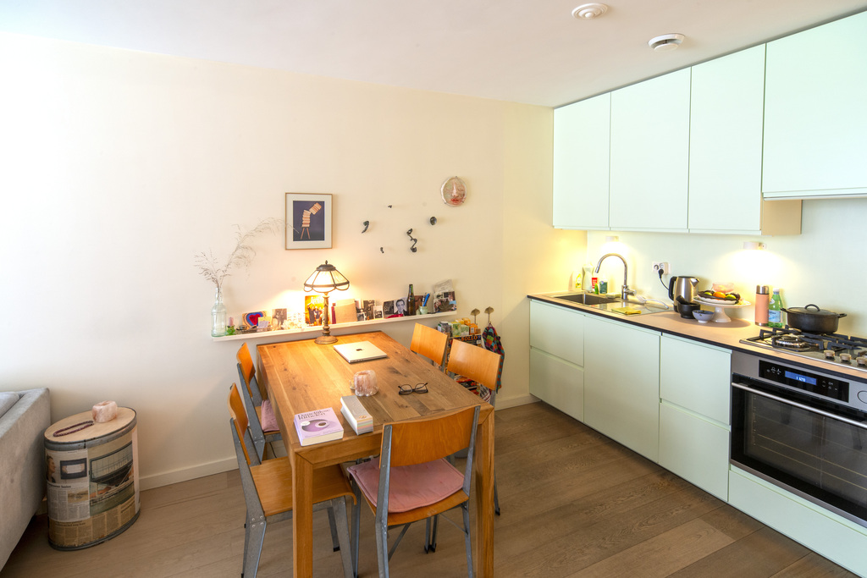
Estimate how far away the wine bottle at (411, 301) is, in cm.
316.5
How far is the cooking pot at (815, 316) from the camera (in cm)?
242.5
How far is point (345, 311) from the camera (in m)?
2.89
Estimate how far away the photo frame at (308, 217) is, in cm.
285.5
